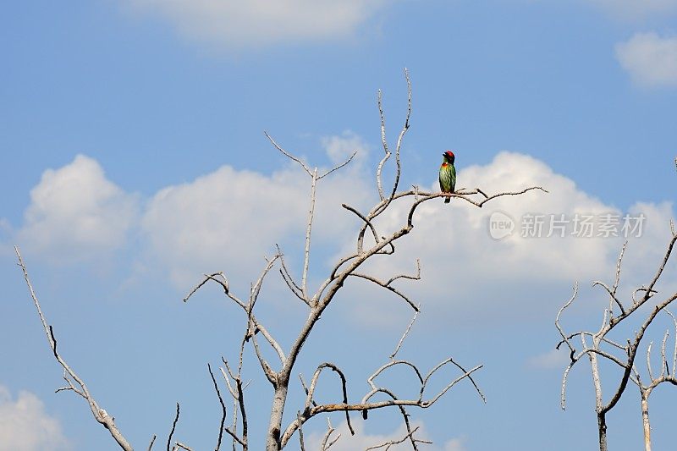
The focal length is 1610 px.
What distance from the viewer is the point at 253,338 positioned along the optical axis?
40.7 feet

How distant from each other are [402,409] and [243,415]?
2.26 metres

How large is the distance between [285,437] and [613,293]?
498 cm

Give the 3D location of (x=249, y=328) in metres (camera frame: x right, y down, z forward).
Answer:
(-0.67, 0.78, 12.15)

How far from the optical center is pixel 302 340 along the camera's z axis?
1225 cm

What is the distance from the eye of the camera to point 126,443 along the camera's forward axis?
38.2ft

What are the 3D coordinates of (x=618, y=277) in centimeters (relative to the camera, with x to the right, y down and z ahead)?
(282, 53, 1619)

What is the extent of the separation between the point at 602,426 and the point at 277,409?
5.27 m

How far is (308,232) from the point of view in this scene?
12375mm

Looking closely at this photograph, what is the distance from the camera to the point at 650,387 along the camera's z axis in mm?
17297

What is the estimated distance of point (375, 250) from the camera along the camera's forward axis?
12.3 m

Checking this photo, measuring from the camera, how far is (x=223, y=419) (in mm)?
10672

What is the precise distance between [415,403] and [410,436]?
503 mm

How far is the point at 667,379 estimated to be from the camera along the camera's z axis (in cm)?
1725

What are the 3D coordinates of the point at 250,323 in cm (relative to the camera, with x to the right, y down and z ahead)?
(-66, 74, 1216)

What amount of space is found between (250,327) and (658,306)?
389 cm

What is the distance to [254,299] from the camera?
469 inches
